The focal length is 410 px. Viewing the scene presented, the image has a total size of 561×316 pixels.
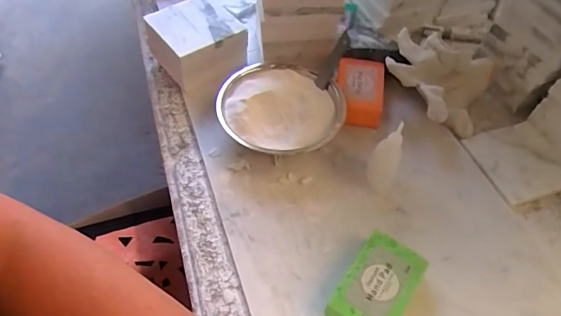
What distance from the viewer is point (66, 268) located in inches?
11.12

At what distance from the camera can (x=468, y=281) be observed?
1.319ft

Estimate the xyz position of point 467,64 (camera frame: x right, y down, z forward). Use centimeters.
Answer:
(23.8, -11.9, 52.6)

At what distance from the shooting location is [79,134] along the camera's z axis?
1.761 m

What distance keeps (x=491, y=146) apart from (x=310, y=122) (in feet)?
0.731

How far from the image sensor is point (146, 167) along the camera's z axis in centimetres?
175.5

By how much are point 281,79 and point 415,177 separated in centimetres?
20.5

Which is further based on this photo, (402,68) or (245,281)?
(402,68)

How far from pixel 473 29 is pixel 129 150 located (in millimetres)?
1469

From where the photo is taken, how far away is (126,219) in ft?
1.811

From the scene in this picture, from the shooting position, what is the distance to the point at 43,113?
174.2 centimetres

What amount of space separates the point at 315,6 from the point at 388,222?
0.876 feet

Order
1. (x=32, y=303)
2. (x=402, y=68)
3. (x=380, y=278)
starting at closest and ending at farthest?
1. (x=32, y=303)
2. (x=380, y=278)
3. (x=402, y=68)

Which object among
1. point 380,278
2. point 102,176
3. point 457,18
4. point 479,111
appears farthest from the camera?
point 102,176

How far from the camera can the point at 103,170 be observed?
1.763 metres

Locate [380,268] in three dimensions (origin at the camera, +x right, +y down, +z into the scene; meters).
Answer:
(0.093, 0.103, 0.378)

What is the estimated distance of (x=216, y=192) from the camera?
0.461m

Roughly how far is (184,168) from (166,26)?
0.191 metres

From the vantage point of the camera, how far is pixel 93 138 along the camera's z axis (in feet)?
5.777

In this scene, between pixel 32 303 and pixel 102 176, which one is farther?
pixel 102 176

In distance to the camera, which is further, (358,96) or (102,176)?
(102,176)

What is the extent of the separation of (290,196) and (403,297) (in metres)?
0.159

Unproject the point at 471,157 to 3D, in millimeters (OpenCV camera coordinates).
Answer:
(230, 0, 491)
